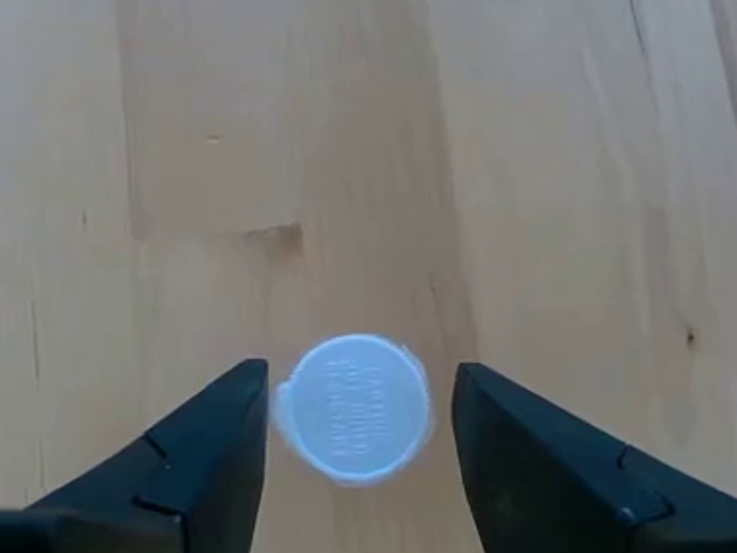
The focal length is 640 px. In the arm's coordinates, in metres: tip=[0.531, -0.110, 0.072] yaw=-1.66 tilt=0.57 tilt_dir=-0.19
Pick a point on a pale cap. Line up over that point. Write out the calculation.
Pale cap: pixel (353, 406)
Where the gripper would land: (355, 396)
Gap right in the image ≈ -0.001 m
Gap up in the image ≈ -0.002 m
Image right, in the arm's axes = (cos(yaw), sin(yaw)) = (cos(-1.66), sin(-1.66)) = (-0.089, -0.996)
Image up, in the arm's axes = (-sin(yaw), cos(yaw)) = (0.996, -0.089)
Move = gap right × image right + gap up × image up = -0.001 × (-0.089, -0.996) + (-0.002) × (0.996, -0.089) = (-0.002, 0.001) m
Goal = tip + move = (0.531, -0.110) + (-0.002, 0.001) = (0.529, -0.109) m
Distance to move = √((-0.002)² + 0.001²) = 0.002 m
Lined up before the move (within 0.02 m)? 0.002 < 0.02, so yes
